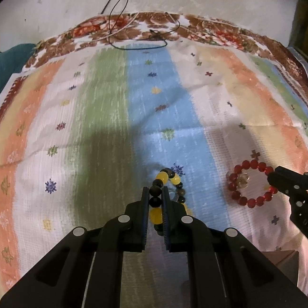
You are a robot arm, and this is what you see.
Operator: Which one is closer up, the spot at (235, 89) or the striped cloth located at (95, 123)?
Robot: The striped cloth located at (95, 123)
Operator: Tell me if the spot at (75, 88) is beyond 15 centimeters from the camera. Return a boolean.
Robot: True
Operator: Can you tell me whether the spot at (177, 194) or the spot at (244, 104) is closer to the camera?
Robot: The spot at (177, 194)
